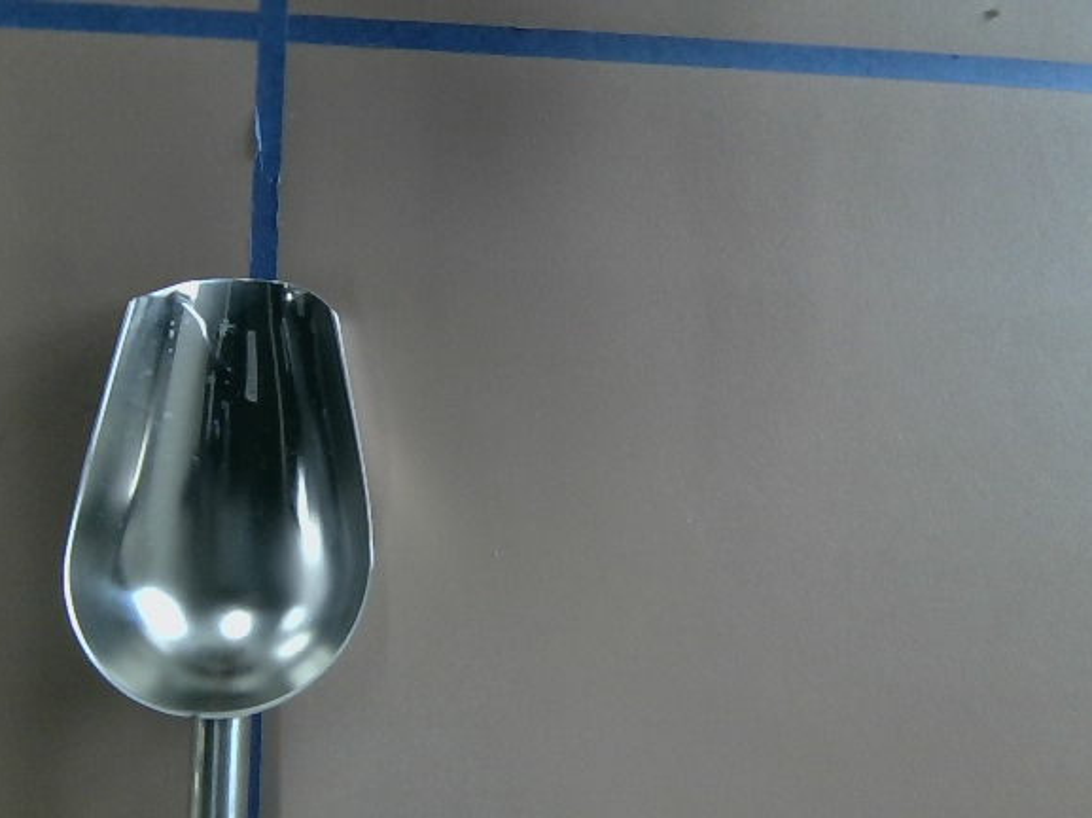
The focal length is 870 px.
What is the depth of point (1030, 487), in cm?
33.7
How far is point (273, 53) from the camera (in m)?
0.315
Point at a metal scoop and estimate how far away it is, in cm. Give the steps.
Pixel: (224, 533)
Edges: (62, 557), (354, 621)
Apparent size = √((354 − 62)² + (621 − 557)²) = 299 px
Real size ≈ 9.7 cm
Distance from the camera = focal length × real size / apparent size = 870 × 9.7 / 299 = 28.2 cm
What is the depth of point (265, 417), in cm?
30.2
